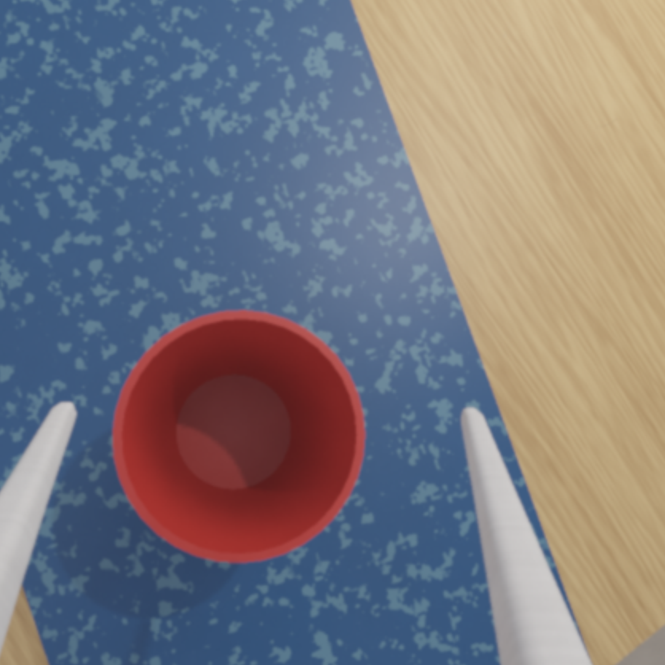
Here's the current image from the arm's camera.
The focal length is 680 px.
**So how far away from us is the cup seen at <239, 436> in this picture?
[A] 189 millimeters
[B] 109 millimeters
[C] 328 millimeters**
[C] 328 millimeters

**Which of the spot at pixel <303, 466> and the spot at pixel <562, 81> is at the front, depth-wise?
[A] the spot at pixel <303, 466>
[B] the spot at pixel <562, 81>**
[A] the spot at pixel <303, 466>

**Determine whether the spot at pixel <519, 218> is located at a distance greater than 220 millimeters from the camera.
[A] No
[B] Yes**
[B] Yes

